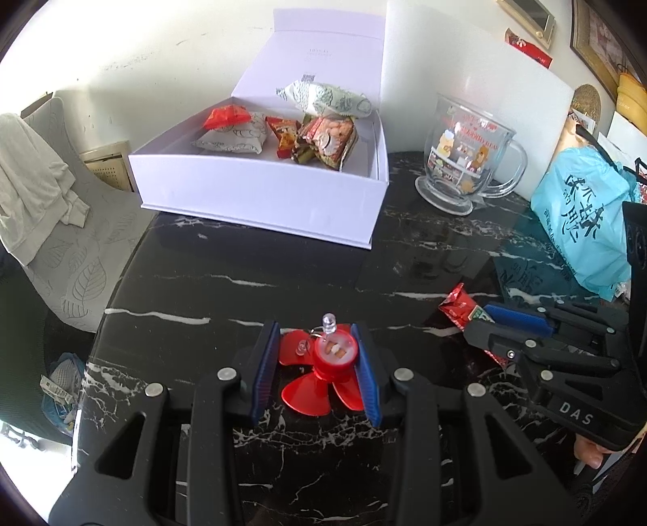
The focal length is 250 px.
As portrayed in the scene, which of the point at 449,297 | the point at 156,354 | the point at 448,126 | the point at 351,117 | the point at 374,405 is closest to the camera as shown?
the point at 374,405

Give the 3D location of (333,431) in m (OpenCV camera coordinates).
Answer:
(0.009, 0.088, 0.105)

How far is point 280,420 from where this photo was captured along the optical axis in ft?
0.353

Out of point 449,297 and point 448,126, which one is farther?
point 448,126

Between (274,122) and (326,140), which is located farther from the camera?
(274,122)

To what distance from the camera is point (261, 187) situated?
17.0 cm

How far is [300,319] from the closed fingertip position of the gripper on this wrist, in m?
0.021

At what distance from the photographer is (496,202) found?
287 millimetres

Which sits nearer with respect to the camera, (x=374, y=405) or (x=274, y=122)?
(x=374, y=405)

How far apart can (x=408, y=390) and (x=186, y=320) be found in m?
0.132

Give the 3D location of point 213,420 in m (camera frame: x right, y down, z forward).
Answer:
(-0.029, 0.045, 0.055)

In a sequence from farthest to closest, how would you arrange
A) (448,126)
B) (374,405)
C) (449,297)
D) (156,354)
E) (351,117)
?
(351,117) → (448,126) → (449,297) → (156,354) → (374,405)

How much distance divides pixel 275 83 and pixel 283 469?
0.433 m

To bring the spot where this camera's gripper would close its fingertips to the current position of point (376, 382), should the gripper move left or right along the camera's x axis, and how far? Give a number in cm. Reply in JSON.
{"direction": "right", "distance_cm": 2.1}

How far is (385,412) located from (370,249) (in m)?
0.141

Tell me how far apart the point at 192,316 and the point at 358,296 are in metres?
0.109

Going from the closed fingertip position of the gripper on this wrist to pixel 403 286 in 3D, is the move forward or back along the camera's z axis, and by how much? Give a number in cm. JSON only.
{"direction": "forward", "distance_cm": 4.2}

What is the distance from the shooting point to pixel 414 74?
0.811 feet

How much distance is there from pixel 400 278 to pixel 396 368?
10.4cm

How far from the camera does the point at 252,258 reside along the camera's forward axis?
17.7cm

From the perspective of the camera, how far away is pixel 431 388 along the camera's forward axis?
0.068m

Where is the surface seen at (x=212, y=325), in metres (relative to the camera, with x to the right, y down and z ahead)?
(-0.064, 0.040, 0.139)

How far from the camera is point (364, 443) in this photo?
3.99 inches

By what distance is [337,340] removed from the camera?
0.101 metres

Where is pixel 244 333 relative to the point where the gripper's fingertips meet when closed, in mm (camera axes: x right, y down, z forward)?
(-42, 9, 8)

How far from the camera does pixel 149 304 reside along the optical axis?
0.141 m

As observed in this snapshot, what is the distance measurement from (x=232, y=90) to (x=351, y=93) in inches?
18.05
